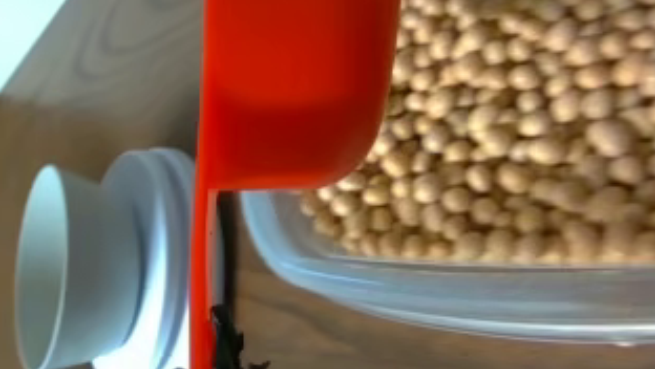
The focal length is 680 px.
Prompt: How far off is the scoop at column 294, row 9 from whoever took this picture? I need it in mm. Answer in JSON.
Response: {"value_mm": 106}

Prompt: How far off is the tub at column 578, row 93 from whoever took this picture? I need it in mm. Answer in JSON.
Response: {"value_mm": 162}

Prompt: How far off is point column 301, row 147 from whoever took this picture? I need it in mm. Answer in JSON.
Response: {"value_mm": 108}

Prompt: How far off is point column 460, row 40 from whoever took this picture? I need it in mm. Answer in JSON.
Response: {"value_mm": 176}

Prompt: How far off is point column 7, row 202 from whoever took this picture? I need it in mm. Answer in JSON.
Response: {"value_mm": 918}

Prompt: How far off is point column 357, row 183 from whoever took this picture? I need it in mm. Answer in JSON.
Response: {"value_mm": 192}

